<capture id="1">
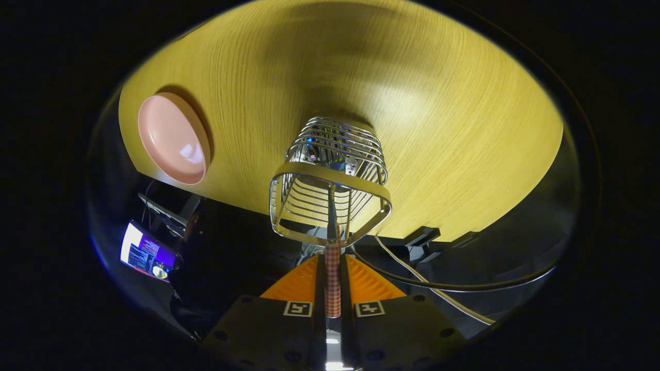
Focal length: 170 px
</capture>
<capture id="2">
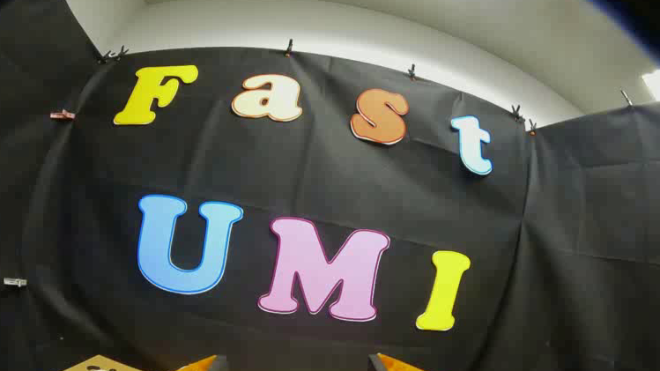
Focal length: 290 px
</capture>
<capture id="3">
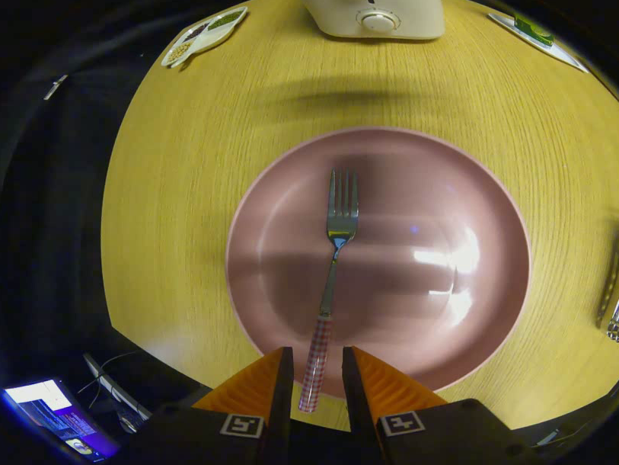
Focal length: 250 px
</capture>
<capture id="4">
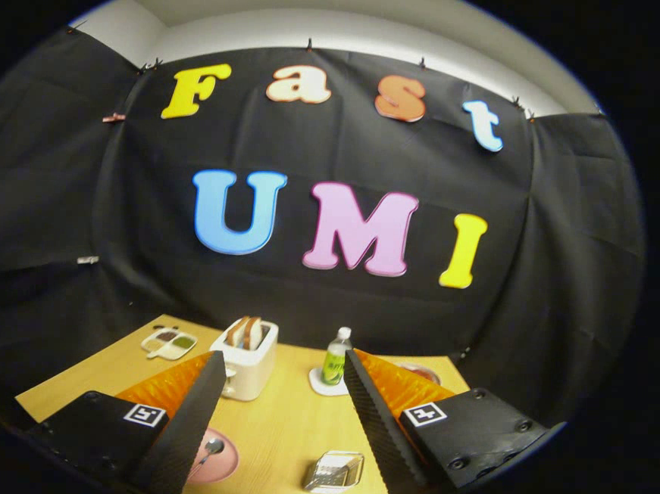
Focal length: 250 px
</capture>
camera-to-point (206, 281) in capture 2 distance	71.6 cm
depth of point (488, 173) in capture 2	95.8 cm
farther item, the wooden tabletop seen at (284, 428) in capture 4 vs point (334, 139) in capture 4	point (334, 139) in capture 4
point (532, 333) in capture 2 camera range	74.0 cm
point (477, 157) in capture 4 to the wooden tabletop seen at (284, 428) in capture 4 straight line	112.6 cm
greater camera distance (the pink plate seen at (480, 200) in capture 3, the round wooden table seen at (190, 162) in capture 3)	the round wooden table
